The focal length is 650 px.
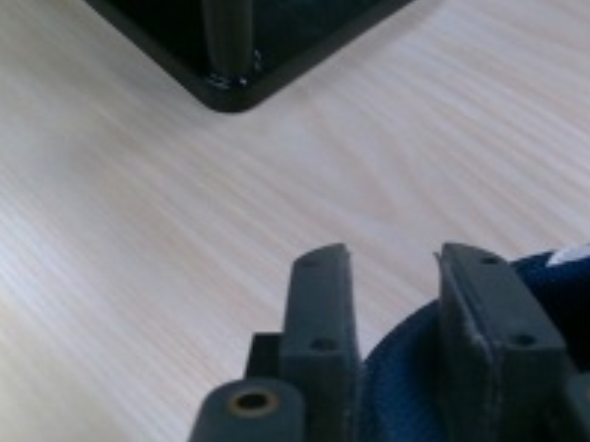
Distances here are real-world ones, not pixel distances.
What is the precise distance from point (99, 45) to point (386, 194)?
120mm

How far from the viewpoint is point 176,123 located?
0.228m

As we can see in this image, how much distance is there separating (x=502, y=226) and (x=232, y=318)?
0.093 meters

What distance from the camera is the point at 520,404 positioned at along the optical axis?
73 mm

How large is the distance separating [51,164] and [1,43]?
0.199ft

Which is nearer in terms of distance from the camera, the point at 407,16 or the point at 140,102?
the point at 140,102

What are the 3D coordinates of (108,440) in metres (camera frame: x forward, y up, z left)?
(0.170, -0.058, 0.049)

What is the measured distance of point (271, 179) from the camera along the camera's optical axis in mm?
217

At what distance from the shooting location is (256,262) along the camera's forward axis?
0.657 ft

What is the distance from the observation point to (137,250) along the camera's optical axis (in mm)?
202

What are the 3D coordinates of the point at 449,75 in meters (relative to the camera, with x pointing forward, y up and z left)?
(0.246, 0.055, -0.059)

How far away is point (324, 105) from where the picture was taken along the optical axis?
23.5cm

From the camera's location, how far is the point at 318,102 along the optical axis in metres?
0.236

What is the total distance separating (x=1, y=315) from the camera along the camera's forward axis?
18.9 centimetres

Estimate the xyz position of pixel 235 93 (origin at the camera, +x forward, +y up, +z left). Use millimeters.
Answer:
(224, 43, 20)

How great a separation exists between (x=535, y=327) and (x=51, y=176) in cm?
17.8

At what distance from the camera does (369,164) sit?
0.730 ft

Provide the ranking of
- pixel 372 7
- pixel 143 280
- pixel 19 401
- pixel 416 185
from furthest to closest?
pixel 372 7 > pixel 416 185 > pixel 143 280 > pixel 19 401

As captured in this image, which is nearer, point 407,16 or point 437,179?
point 437,179

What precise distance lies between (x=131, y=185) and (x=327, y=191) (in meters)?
0.064

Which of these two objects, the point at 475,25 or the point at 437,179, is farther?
the point at 475,25

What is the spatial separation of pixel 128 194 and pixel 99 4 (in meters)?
0.084

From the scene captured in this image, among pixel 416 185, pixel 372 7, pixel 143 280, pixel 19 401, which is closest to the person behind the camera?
pixel 19 401
